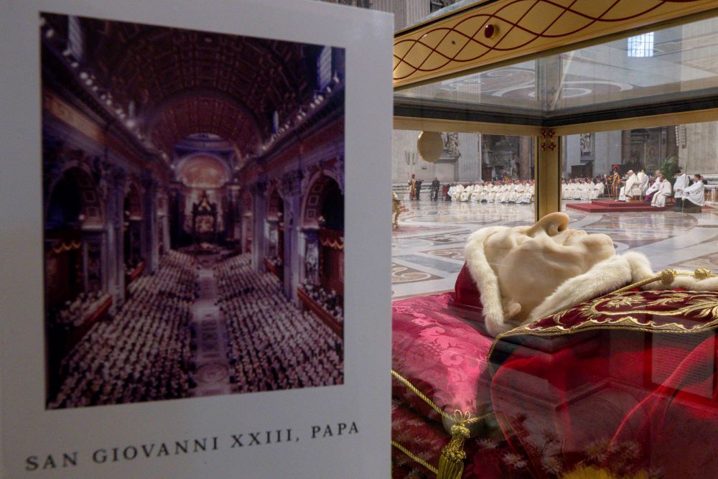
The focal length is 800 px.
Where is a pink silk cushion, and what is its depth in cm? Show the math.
Position in the image: (438, 356)
Opposite edges: (409, 299), (472, 414)
Span in pixels = sqrt((472 - 409)**2 + (414 - 299)**2) = 131 px
Physical span ~ 20.0 cm
Distance from the camera = focal length * physical span / span in pixels = 800 * 20.0 / 131 = 122.1 cm
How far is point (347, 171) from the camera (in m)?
0.51
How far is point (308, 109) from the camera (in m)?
0.52
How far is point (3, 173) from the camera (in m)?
0.46
